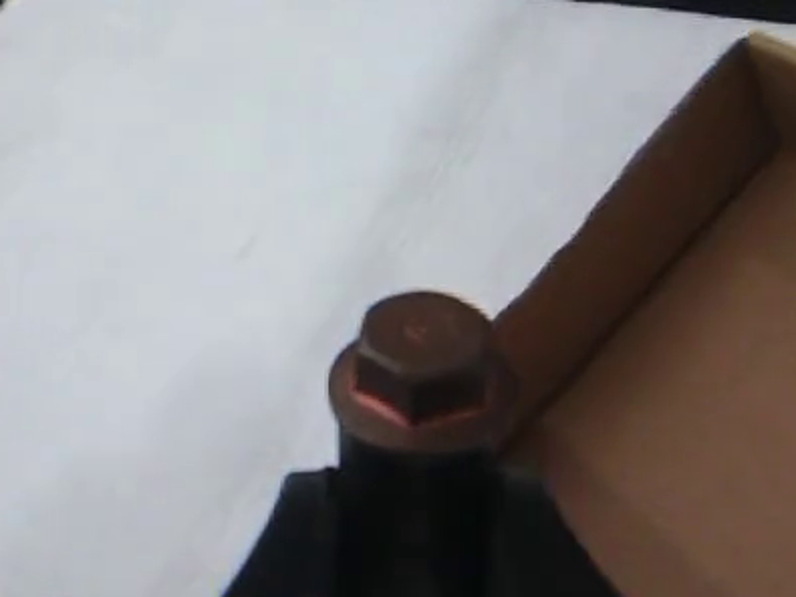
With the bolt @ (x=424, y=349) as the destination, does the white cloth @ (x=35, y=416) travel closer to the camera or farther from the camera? closer
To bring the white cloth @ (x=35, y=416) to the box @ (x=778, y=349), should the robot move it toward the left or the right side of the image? right
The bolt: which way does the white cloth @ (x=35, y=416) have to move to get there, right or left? right
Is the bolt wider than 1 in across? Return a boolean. false
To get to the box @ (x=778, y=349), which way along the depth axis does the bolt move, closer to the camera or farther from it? farther
